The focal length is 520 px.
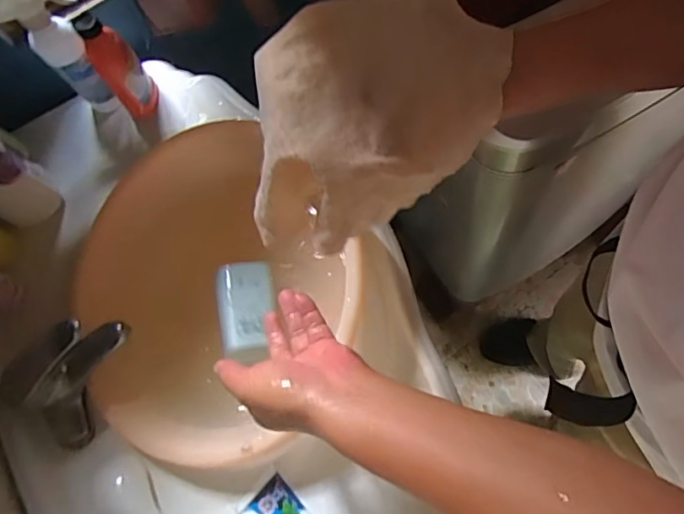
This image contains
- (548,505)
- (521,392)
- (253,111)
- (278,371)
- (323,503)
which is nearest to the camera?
(548,505)

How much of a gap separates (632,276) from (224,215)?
18.55 inches

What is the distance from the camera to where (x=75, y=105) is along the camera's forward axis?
0.83 meters

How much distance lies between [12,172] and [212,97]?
26.1cm

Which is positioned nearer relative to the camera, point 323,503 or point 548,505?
point 548,505

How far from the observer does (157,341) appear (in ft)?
2.13

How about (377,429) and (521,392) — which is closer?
(377,429)

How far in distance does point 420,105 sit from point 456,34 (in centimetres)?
5.8

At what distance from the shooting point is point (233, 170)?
639mm

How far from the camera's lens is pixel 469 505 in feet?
0.98

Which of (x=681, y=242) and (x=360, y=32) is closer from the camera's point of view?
(x=681, y=242)

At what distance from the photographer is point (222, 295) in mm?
623

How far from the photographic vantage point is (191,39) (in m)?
0.84

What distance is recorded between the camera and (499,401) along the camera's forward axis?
127.7 cm

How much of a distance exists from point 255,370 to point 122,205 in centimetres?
33.8

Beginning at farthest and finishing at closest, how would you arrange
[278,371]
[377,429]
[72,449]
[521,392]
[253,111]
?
[521,392] → [253,111] → [72,449] → [278,371] → [377,429]

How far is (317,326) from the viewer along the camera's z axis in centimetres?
45.8

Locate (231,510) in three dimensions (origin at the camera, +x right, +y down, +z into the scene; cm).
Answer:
(-10.9, 25.9, 60.3)

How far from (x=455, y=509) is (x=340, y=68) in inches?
11.12

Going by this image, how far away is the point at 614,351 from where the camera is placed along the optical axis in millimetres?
417

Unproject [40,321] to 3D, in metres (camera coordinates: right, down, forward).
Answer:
(-0.370, 0.074, 0.726)

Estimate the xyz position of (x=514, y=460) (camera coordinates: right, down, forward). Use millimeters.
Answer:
(98, 111, 295)

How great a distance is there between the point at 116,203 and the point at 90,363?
17.9 cm
